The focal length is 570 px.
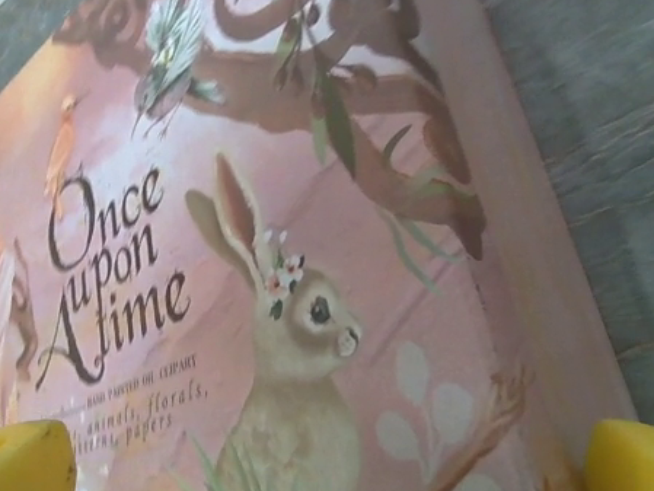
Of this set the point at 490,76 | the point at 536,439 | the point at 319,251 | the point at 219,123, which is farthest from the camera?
the point at 490,76

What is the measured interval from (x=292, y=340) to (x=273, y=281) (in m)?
0.012

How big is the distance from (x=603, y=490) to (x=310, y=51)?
91 millimetres

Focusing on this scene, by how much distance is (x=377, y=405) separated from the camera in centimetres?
9.4

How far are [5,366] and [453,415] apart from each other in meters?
0.148

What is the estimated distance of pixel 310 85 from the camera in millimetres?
109

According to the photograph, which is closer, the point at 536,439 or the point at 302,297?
the point at 536,439

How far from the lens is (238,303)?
0.379 ft

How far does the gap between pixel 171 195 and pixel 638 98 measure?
124mm

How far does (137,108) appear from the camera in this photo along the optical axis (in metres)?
0.145

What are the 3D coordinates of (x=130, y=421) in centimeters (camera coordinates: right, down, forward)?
(-4.5, 4.0, 13.1)

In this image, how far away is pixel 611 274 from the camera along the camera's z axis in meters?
0.150

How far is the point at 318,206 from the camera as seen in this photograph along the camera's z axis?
105mm

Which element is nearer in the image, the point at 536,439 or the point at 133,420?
the point at 536,439

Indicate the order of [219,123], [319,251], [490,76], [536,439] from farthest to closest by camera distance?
1. [490,76]
2. [219,123]
3. [319,251]
4. [536,439]

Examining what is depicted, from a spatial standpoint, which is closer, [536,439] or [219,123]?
[536,439]

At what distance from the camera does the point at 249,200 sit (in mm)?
116

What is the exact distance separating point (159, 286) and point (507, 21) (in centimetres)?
13.2

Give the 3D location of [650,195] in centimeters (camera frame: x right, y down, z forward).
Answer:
(8.4, -1.3, 14.6)

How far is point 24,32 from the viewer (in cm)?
41.3

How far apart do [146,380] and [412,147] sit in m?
0.080

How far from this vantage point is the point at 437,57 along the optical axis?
0.109 metres

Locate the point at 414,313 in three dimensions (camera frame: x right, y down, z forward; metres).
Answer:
(0.014, 0.011, 0.092)
